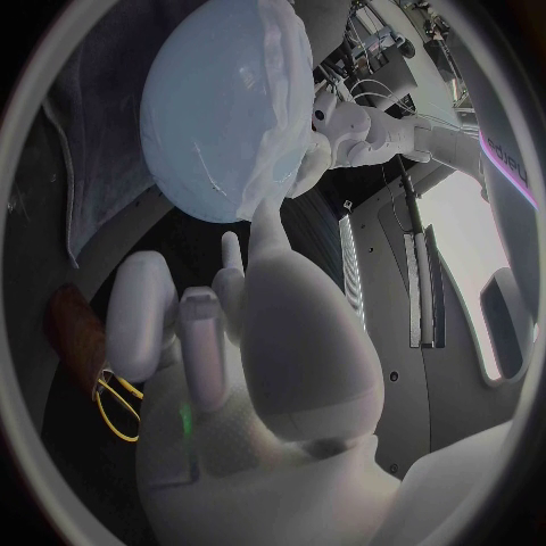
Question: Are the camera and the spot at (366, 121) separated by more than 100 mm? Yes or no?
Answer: yes

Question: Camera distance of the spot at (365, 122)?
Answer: about 191 mm

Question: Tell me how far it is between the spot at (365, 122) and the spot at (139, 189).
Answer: about 394 mm

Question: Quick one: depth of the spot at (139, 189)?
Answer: about 174 mm

